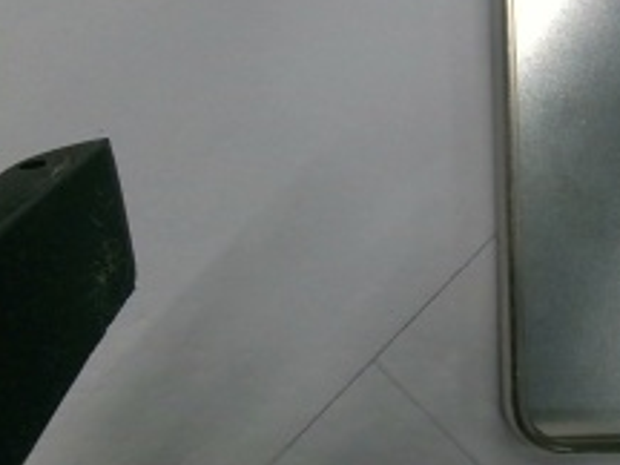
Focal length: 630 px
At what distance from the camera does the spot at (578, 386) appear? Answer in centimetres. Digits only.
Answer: 12
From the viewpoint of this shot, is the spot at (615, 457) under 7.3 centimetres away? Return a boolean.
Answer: False
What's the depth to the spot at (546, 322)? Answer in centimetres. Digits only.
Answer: 13
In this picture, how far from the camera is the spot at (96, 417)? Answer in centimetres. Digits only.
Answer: 13
